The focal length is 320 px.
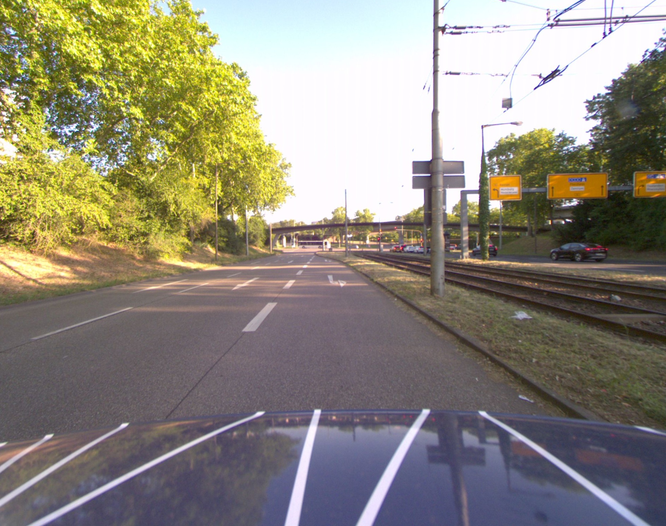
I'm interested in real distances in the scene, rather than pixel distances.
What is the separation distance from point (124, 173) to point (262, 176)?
17.3m

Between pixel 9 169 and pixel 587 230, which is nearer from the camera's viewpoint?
pixel 9 169

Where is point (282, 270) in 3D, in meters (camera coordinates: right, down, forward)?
(-3.58, 0.54, 21.86)

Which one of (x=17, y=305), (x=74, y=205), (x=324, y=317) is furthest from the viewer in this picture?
(x=74, y=205)

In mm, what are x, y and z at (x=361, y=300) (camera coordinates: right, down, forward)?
(793, 1097, 9653)

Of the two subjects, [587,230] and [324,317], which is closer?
[324,317]

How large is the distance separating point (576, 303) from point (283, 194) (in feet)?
198

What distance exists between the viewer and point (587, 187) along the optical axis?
1037 inches

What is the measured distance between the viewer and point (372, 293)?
10.9m

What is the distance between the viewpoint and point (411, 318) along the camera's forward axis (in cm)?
713

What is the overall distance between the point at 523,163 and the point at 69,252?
52416 millimetres

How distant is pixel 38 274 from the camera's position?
44.3 ft

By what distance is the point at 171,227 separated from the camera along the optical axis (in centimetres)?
2815

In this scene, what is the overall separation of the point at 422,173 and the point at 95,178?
1598cm

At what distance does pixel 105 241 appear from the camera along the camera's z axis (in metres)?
22.3

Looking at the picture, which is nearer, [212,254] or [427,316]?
[427,316]

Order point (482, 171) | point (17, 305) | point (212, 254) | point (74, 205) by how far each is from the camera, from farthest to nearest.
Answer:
1. point (212, 254)
2. point (482, 171)
3. point (74, 205)
4. point (17, 305)

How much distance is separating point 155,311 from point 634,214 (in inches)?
1814

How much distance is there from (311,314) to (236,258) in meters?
34.6

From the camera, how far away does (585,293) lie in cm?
1067

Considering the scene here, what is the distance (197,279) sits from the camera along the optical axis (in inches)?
694

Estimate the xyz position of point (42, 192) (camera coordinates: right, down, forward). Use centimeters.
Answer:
(-1278, -309, 1325)

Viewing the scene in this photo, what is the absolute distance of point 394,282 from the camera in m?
12.4
